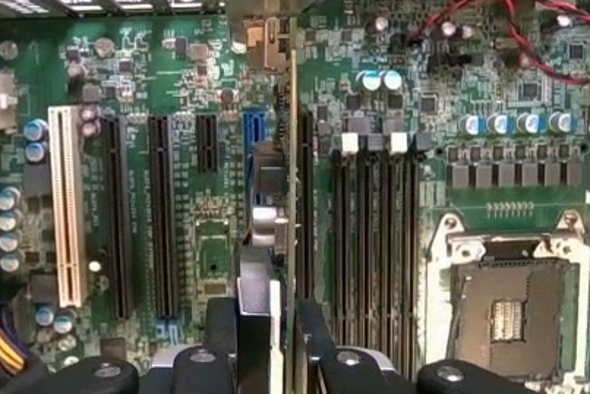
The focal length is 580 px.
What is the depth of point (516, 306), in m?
0.262
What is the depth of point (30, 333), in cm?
25.6
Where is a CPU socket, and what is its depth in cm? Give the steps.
Position in the image: (505, 315)
Endpoints: (422, 300), (589, 300)
Apparent span = 589 − 422 = 167 px
Real span ≈ 7.8 cm
Distance from the camera = focal length × real span ÷ apparent span = 580 × 7.8 ÷ 167 = 27.1 cm
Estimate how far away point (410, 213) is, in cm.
25.4
